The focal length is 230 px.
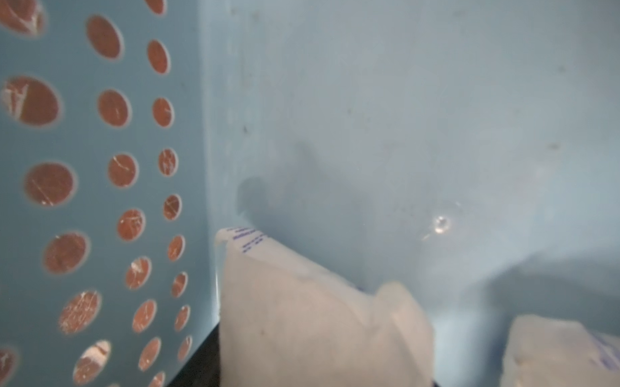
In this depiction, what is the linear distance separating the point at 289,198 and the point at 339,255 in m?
0.031

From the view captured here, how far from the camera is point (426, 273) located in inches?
3.76

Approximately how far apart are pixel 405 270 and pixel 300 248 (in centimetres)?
4.5

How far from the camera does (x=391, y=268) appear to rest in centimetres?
9.7

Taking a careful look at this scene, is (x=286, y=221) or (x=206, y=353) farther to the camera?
(x=286, y=221)

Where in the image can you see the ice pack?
[300, 323]

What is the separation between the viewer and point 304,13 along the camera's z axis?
3.09 inches

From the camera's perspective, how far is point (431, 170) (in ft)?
0.279

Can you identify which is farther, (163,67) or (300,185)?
(300,185)

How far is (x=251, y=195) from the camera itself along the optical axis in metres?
0.097

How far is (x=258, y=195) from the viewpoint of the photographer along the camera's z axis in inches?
3.81

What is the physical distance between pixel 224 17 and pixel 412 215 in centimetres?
9.9

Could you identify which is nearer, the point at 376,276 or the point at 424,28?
the point at 424,28

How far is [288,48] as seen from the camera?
8.2 cm

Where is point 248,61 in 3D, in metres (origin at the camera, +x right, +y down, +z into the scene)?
(-0.023, -0.047, 0.085)

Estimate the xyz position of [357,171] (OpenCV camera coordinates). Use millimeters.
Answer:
(18, -8, 89)

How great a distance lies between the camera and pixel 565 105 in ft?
0.246
